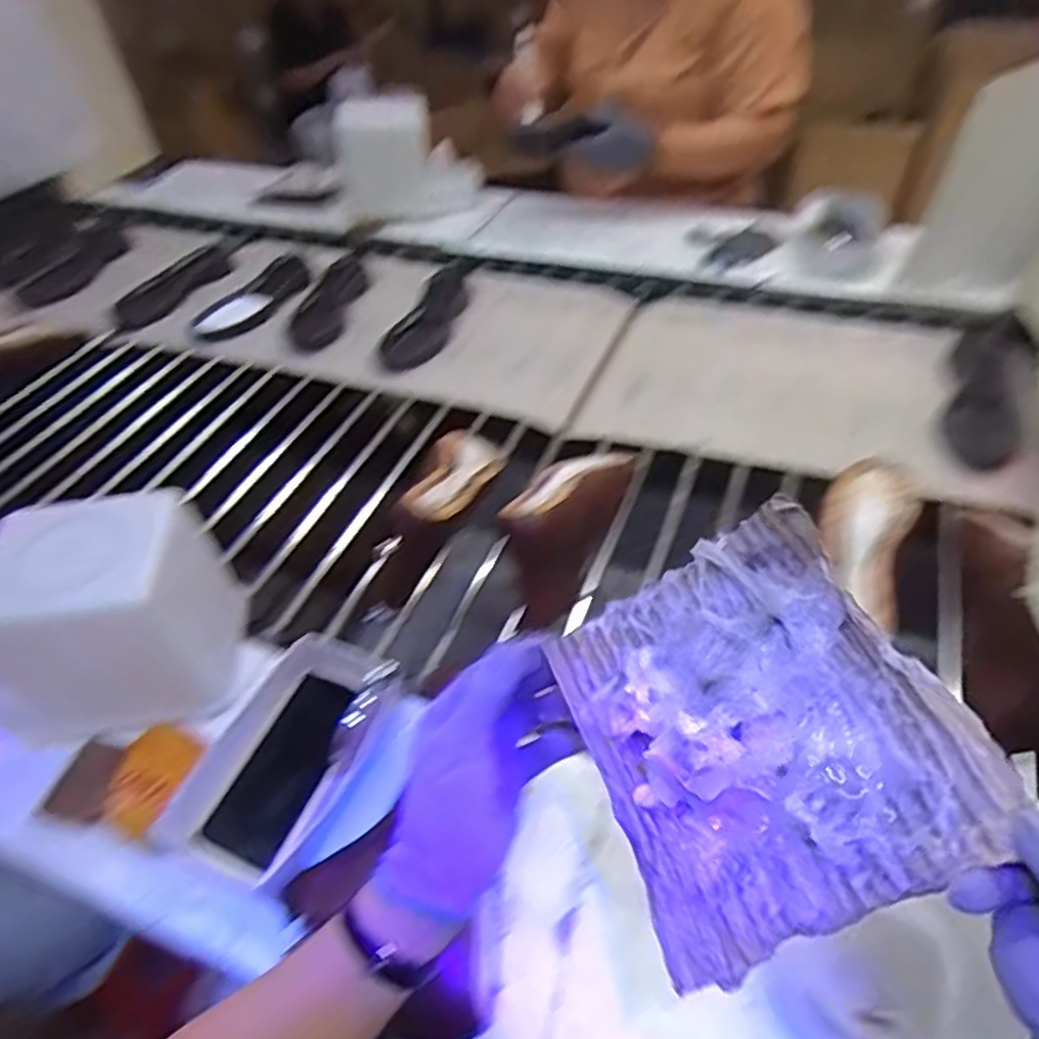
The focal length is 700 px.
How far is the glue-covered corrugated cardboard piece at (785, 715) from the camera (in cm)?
30.5
